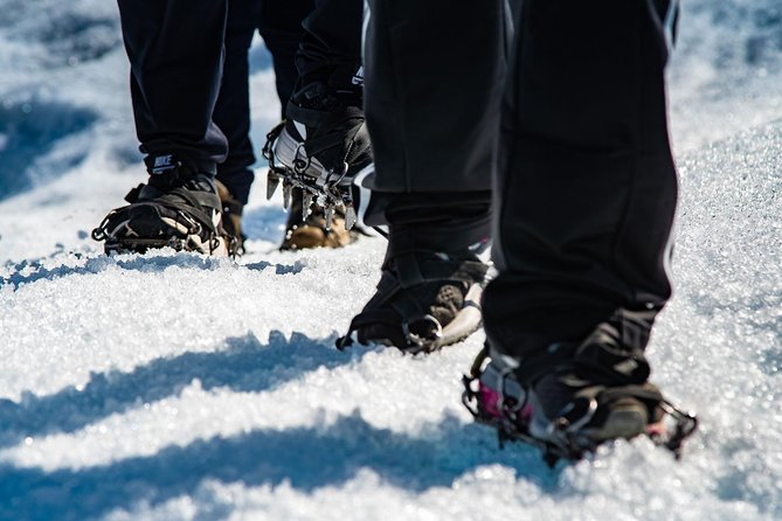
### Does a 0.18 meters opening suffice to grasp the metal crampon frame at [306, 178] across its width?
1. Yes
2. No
1

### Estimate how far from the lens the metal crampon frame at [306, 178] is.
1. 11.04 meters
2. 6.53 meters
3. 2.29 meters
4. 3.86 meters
3

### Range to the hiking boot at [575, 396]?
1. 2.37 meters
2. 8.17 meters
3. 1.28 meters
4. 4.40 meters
3

